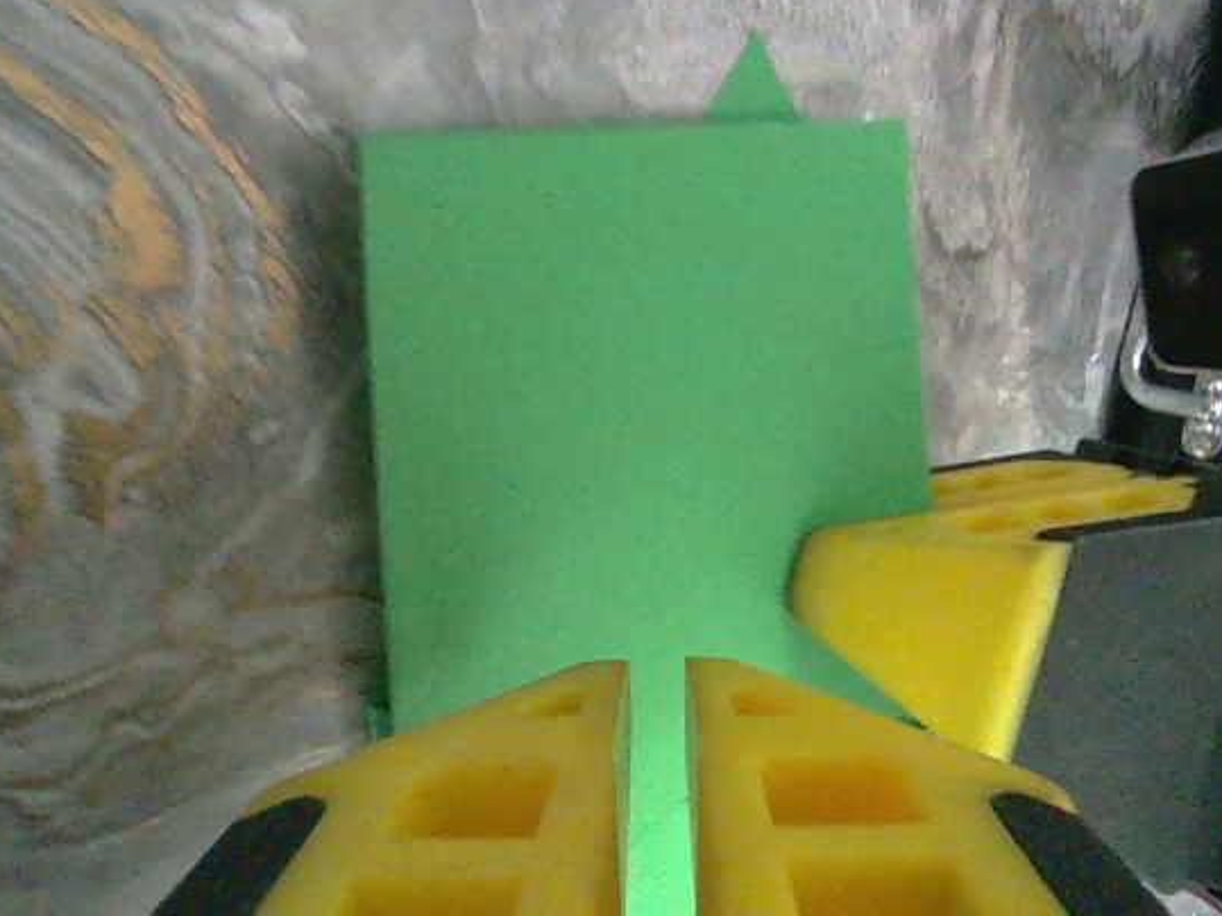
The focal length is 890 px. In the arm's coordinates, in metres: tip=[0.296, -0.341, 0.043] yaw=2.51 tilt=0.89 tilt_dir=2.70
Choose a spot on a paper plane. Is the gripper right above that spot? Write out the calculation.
Paper plane: at (631, 395)
Spot straight below the gripper: (541, 647)
Error right in the image ≈ 0.015 m
Error up in the image ≈ 0.027 m
Image right, in the arm's axes = (cos(yaw), sin(yaw)) = (cos(2.51), sin(2.51)) = (-0.807, 0.590)
Image up, in the arm's axes = (-sin(yaw), cos(yaw)) = (-0.590, -0.807)
Move = error right * image right + error up * image up = 0.015 * (-0.807, 0.590) + 0.027 * (-0.590, -0.807) = (-0.028, -0.013) m
Target = tip + move = (0.296, -0.341) + (-0.028, -0.013) = (0.268, -0.354) m
Distance to move = sqrt((-0.028)^2 + (-0.013)^2) = 0.031 m
Lined up (within 0.02 m)? 0.031 >= 0.02, so no
